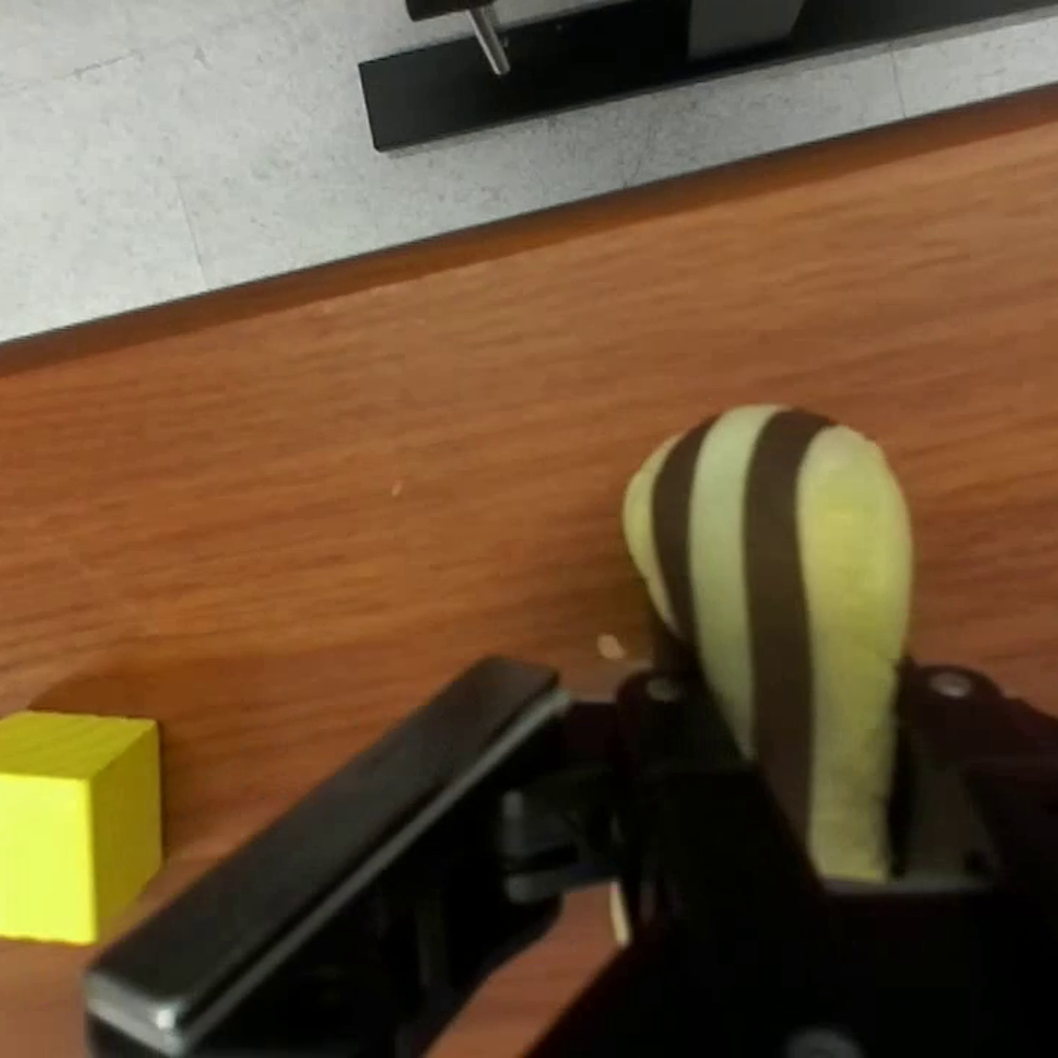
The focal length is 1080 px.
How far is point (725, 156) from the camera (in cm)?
88.4
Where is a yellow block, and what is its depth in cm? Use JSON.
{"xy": [44, 791], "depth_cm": 18.8}
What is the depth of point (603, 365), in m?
0.192
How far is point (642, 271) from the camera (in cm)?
18.9
